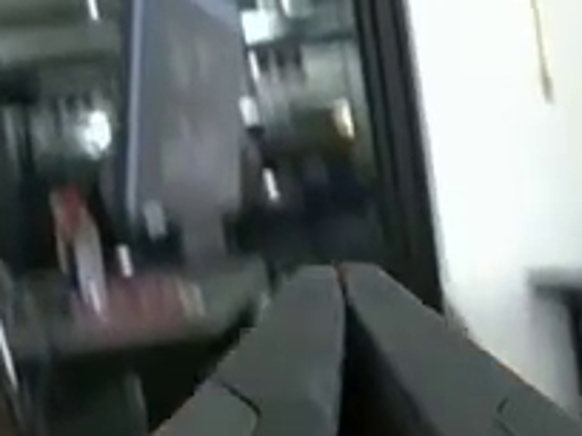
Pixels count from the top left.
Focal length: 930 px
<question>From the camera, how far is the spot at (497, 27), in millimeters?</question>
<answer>3368 millimeters</answer>
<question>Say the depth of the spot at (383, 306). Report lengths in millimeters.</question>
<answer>93 millimeters</answer>
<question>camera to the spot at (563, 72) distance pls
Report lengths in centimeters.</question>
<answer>340.1 centimeters</answer>
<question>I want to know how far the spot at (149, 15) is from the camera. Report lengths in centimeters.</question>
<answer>110.2 centimeters</answer>
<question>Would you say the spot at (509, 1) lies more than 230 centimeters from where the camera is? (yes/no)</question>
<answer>yes</answer>
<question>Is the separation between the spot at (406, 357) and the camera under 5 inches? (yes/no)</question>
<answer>yes</answer>
